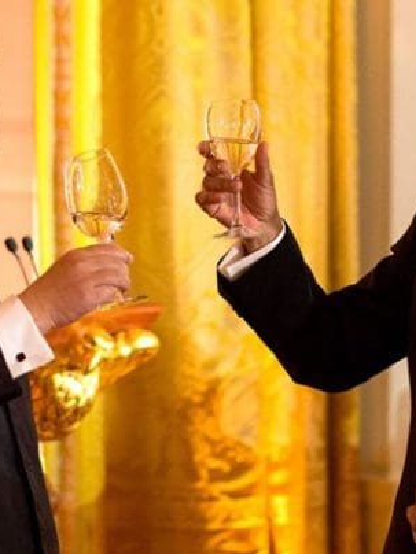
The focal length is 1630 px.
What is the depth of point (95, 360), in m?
3.096
